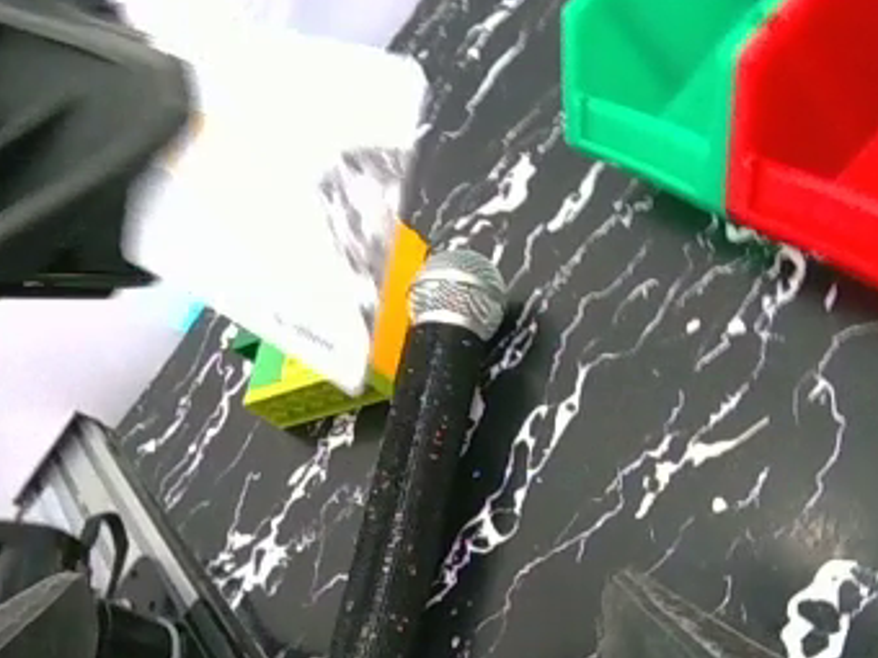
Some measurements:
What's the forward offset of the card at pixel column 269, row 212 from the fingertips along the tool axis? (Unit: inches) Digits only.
2.9

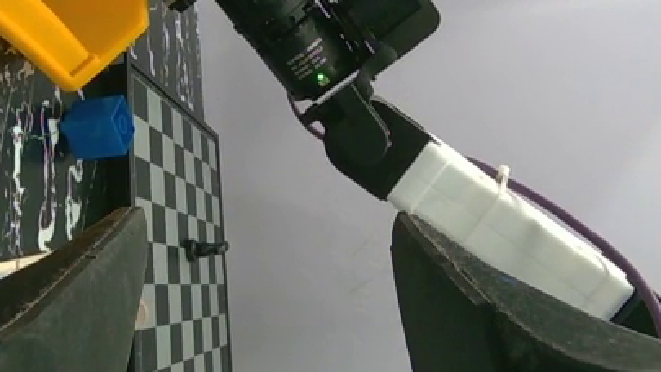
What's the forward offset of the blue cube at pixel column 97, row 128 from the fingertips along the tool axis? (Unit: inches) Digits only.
8.5

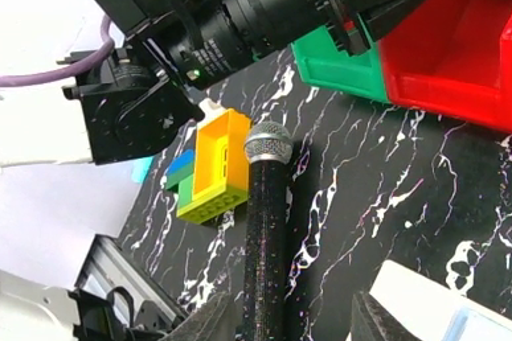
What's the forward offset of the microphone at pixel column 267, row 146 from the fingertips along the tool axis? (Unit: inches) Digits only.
12.7

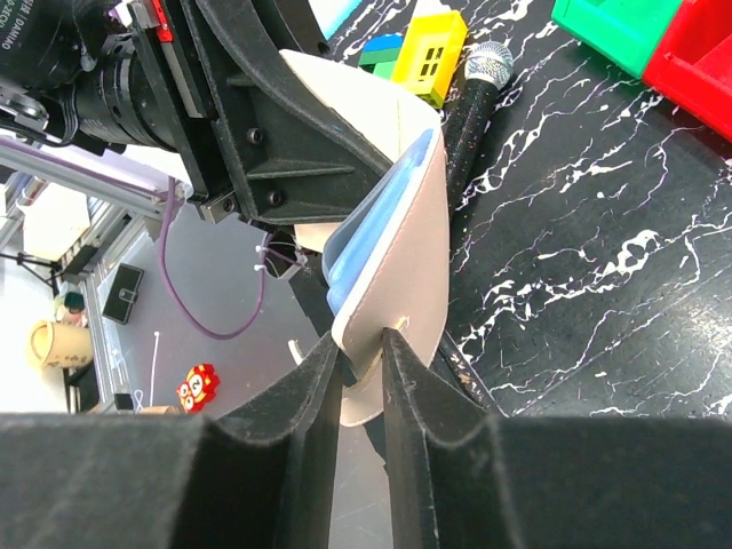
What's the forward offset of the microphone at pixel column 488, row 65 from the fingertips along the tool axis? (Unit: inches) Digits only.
15.2

